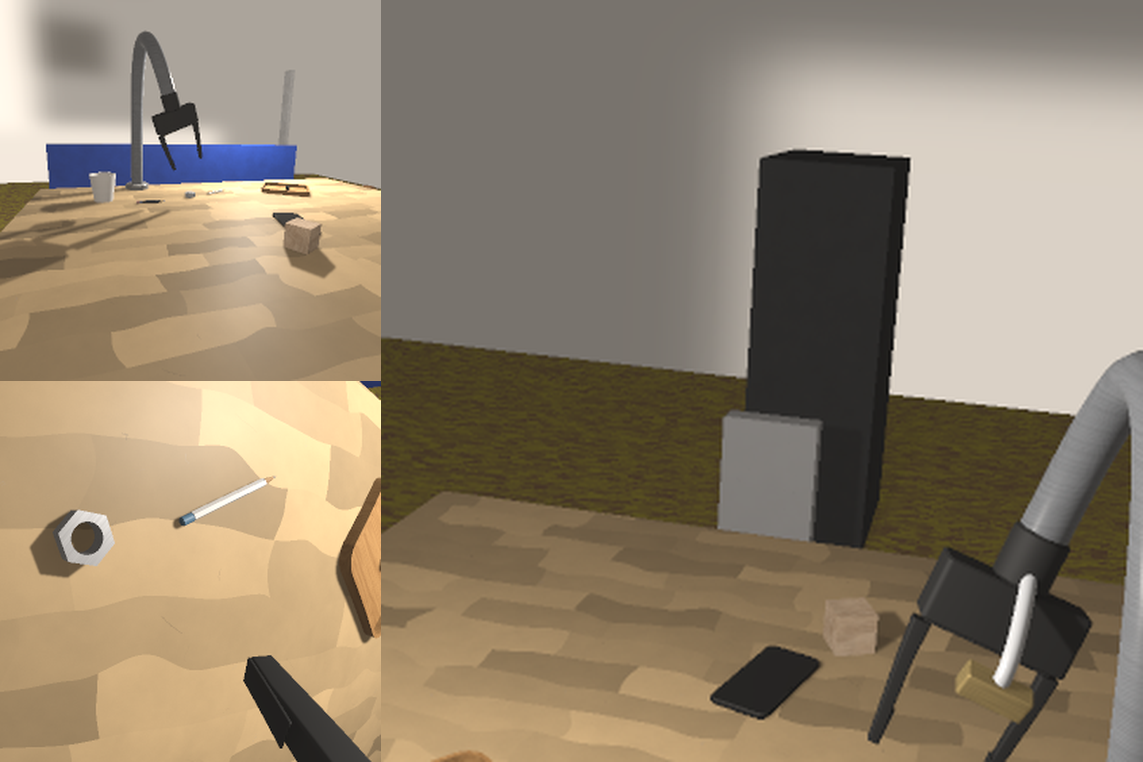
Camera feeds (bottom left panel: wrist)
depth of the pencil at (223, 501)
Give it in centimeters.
The pencil at (223, 501) sits 27.1 cm from the camera.
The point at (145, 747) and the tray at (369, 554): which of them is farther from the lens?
Seen from the camera, of the point at (145, 747) and the tray at (369, 554) the further one is the tray at (369, 554).
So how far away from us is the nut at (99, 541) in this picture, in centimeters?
Along the camera's viewing axis, the nut at (99, 541) is 21.6 cm out.
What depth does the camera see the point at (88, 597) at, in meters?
Looking through the camera, the point at (88, 597) is about 0.228 m away.
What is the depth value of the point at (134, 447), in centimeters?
The camera is separated from the point at (134, 447) by 23.0 cm.
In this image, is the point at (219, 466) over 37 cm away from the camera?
No
